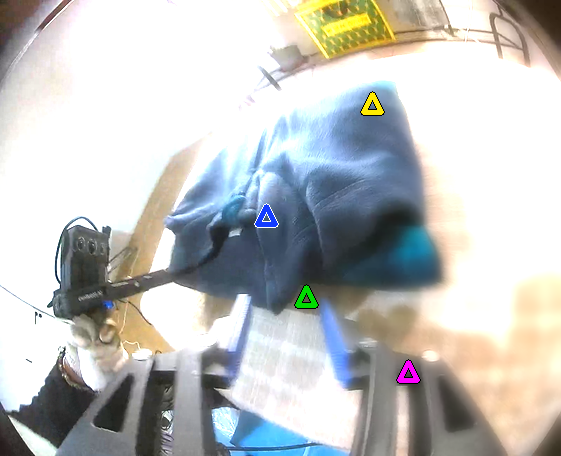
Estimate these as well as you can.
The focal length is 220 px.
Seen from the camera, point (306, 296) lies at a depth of 21 cm.
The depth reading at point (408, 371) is 5 cm.
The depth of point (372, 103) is 14 cm.
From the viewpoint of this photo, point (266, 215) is 16 cm away.
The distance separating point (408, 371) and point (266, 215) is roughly 14 cm.
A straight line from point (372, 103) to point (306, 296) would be 19 cm long.
